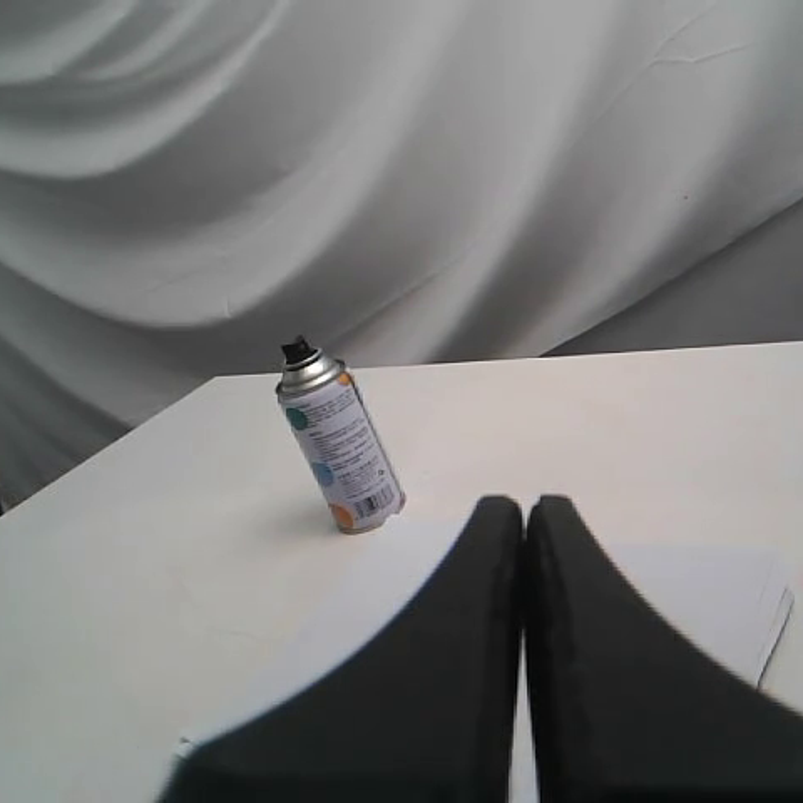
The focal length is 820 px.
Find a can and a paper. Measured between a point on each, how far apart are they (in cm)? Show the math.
Can: pixel (342, 447), depth: about 64.1 cm
Paper: pixel (713, 601), depth: about 45.8 cm
Difference in the image plane: about 25.3 cm
Depth difference = 64.1 - 45.8 = 18.3 cm
Distance = sqrt(difference in the image plane^2 + depth difference^2) = sqrt(25.3^2 + 18.3^2) = 31.2 cm
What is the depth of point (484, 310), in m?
1.14
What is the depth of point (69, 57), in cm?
127.5
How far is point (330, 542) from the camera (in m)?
0.66
